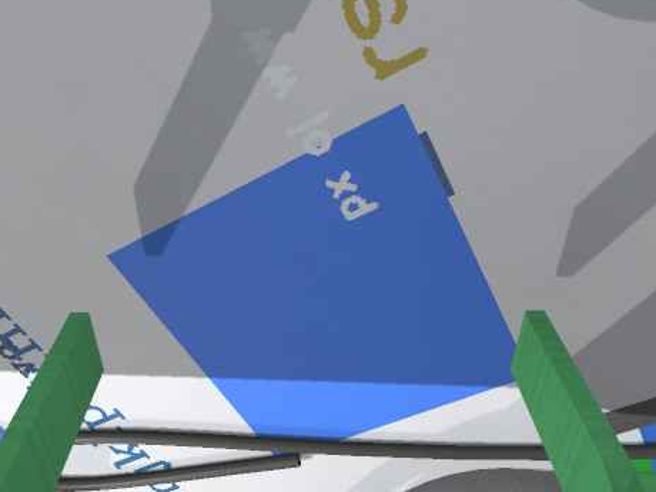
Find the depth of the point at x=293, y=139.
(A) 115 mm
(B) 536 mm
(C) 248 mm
A

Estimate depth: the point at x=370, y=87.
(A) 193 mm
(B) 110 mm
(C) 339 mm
B

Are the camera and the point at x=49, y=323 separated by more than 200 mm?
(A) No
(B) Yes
A

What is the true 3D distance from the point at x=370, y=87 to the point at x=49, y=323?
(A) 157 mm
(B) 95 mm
B

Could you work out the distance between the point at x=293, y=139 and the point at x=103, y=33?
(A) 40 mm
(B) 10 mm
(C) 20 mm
A

